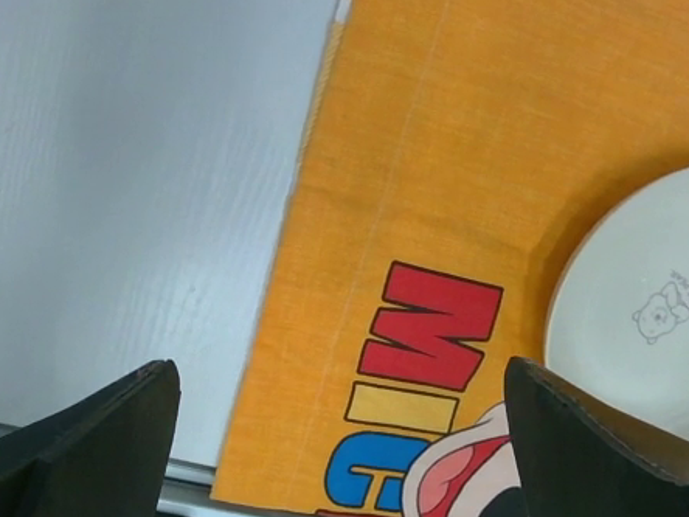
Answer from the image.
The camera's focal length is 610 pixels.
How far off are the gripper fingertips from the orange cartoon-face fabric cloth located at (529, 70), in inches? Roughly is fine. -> 10 inches
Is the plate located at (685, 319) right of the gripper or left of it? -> right
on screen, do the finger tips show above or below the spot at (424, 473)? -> above
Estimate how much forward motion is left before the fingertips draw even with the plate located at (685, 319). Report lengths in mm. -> 167 millimetres
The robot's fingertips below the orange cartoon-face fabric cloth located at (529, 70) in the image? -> yes
